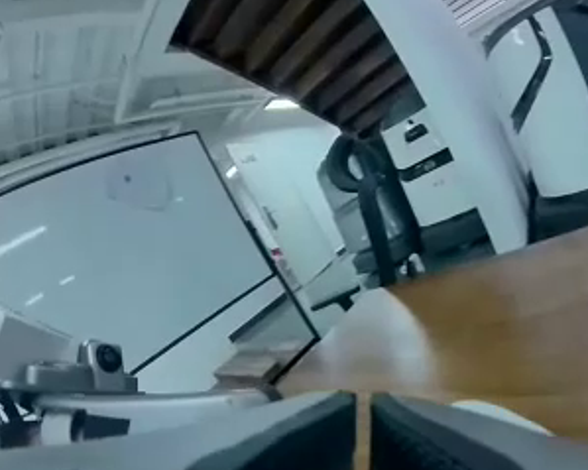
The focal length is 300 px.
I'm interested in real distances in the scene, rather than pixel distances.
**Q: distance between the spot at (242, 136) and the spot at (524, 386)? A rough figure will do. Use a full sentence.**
distance from the spot at (242, 136) to the spot at (524, 386) is roughly 373 centimetres

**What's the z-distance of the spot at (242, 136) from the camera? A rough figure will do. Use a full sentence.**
The z-distance from the camera to the spot at (242, 136) is 359 centimetres.

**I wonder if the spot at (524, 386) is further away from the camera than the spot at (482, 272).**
No

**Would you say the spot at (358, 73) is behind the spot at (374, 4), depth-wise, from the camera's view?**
Yes

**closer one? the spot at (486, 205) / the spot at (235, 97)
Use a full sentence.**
Looking at the spot at (486, 205) and the spot at (235, 97), the camera sits closer to the spot at (486, 205).

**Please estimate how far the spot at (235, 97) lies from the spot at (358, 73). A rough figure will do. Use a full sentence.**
Taking depth into account, the spot at (235, 97) and the spot at (358, 73) are 133 centimetres apart.

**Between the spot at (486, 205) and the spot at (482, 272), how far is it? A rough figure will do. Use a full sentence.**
The spot at (482, 272) and the spot at (486, 205) are 72 centimetres apart.

